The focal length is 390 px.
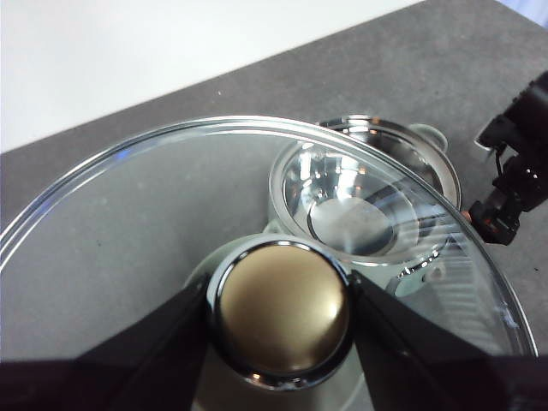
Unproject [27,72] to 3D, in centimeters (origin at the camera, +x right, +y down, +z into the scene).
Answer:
(-40.3, -21.3, 62.2)

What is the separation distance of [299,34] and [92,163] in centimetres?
78.7

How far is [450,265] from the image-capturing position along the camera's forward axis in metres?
0.201

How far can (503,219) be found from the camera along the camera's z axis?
434mm

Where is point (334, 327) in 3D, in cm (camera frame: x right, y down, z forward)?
(1.5, 3.3, 10.7)

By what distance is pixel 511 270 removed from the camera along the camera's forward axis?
56.7 cm

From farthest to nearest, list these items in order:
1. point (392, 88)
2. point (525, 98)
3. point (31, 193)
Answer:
point (392, 88)
point (31, 193)
point (525, 98)

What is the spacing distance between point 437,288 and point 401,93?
65.4 cm

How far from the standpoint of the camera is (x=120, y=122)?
75.5cm

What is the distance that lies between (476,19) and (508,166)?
2.243 ft

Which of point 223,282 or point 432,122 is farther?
point 432,122

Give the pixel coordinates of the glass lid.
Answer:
(258, 258)

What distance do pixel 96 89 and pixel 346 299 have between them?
2.386ft

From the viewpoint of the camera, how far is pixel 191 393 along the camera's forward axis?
103 mm

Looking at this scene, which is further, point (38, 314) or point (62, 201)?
point (38, 314)

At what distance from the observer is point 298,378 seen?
101 mm

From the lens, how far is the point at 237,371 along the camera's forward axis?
0.336ft

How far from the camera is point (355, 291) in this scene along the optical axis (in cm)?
11.4
